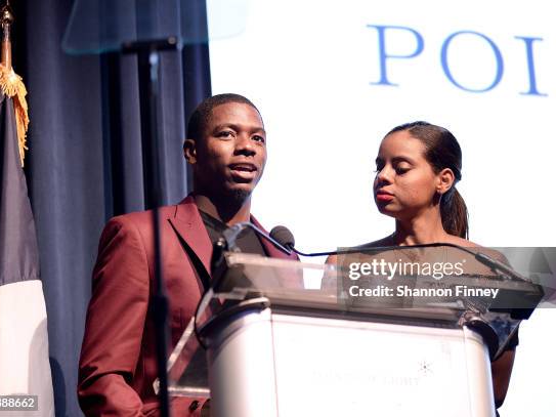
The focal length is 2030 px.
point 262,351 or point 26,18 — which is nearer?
point 262,351

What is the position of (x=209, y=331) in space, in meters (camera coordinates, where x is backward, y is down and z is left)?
(-3.75, 0.23, 0.13)

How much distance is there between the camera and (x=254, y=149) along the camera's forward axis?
5.89 m

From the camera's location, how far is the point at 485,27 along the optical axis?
292 inches

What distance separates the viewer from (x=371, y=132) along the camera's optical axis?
6.94 m

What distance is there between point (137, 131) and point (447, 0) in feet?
4.05

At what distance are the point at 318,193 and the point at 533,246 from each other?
29.5 inches

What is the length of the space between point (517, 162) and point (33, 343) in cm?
184

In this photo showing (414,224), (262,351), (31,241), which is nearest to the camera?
(262,351)

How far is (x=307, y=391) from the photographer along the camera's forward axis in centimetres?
361

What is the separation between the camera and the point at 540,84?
7397 millimetres

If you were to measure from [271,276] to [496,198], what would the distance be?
332cm

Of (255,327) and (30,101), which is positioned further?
(30,101)

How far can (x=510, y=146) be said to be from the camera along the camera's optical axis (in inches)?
282

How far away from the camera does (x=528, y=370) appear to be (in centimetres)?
646

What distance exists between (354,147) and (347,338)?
3.23 metres

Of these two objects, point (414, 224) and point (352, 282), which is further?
point (414, 224)

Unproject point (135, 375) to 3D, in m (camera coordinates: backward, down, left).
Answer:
(-5.21, 0.43, 0.37)

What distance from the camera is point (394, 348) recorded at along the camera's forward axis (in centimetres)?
375

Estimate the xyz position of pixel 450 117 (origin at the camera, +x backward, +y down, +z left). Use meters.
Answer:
(-7.07, -0.32, -0.60)

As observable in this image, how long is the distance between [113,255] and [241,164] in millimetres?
672

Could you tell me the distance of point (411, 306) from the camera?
3.87 m

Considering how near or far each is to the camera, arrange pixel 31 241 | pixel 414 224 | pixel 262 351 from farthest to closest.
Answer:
pixel 31 241 > pixel 414 224 > pixel 262 351
